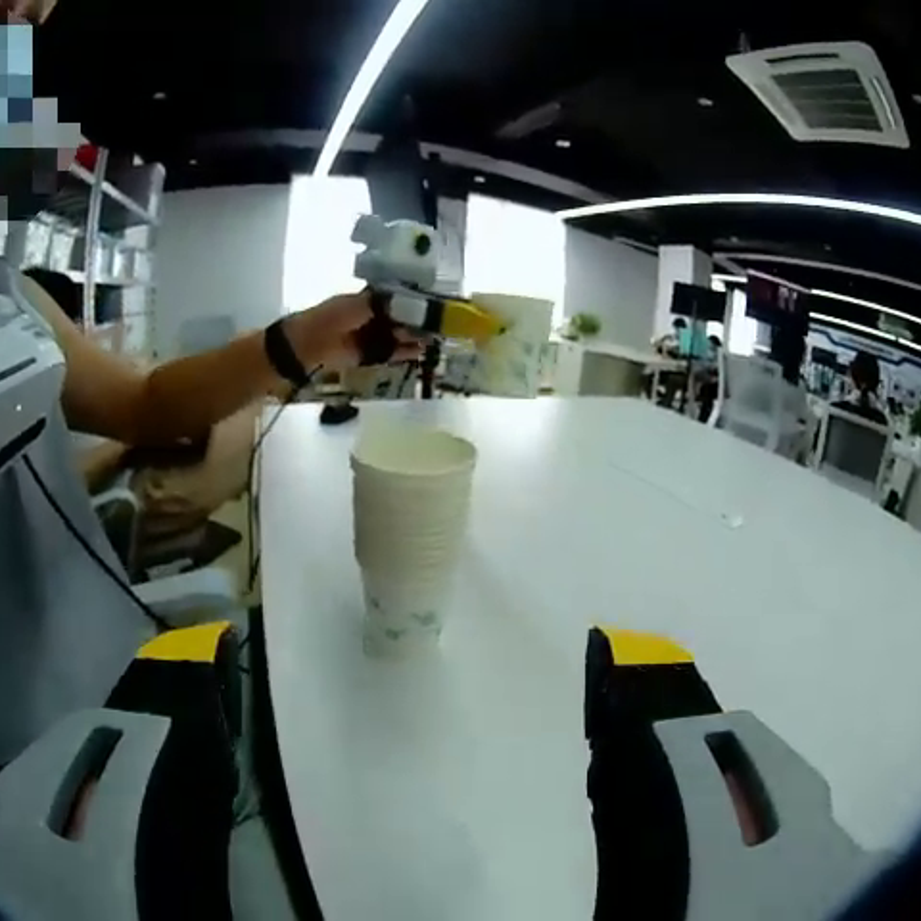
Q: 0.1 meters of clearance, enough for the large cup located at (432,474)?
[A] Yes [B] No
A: A
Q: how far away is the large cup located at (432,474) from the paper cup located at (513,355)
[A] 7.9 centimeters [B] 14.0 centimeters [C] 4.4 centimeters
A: B
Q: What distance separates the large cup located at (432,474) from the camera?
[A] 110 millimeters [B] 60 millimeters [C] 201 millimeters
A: C
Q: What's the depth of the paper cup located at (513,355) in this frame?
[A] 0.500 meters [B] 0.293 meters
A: B
